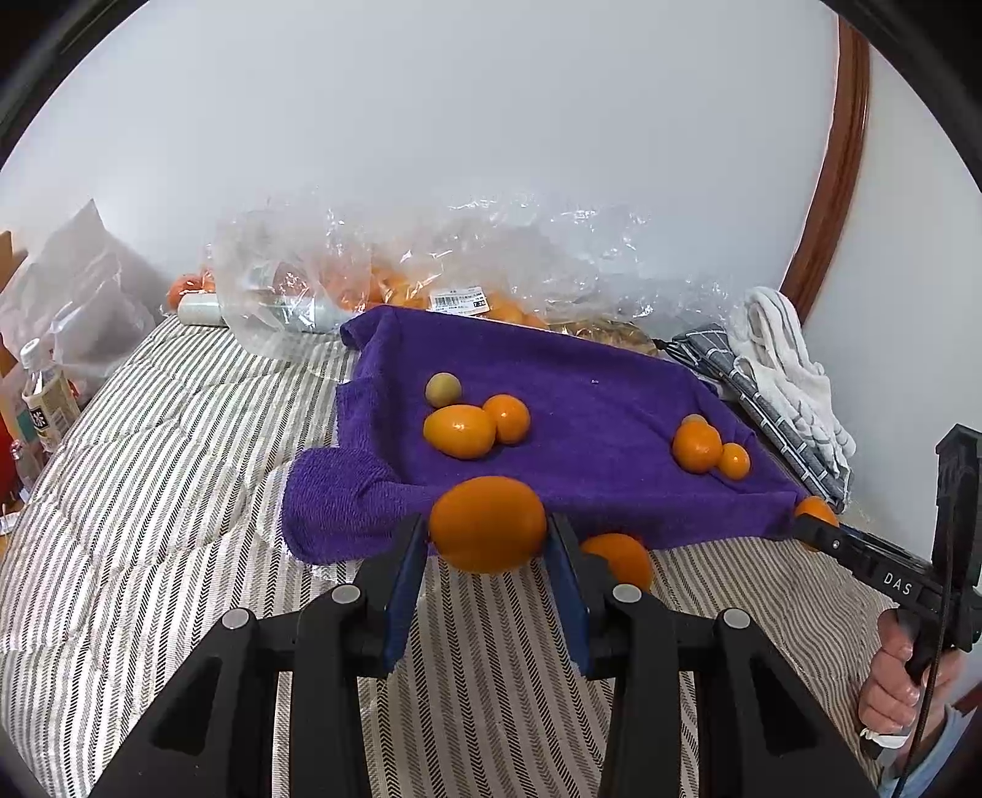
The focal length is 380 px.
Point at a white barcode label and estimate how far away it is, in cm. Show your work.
Position in the image: (458, 300)
Edge pixels: (430, 306), (486, 299)
Span in pixels = √((486 − 430)² + (306 − 299)²) = 56 px
Actual span ≈ 5.8 cm
Distance = focal length × actual span ÷ span in pixels = 380 × 5.8 ÷ 56 = 39.4 cm
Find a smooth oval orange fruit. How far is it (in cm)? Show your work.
Position in the image: (489, 522)
Edge pixels: (430, 536), (544, 513)
Span in pixels = √((544 − 430)² + (536 − 513)²) = 116 px
Actual span ≈ 3.5 cm
Distance = focal length × actual span ÷ span in pixels = 380 × 3.5 ÷ 116 = 11.5 cm
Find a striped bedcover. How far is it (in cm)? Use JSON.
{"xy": [182, 538], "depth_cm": 13.3}
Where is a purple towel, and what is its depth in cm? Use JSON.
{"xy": [605, 408], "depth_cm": 32.0}
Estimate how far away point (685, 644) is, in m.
0.063
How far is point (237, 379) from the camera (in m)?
0.236
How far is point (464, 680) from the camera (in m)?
0.126
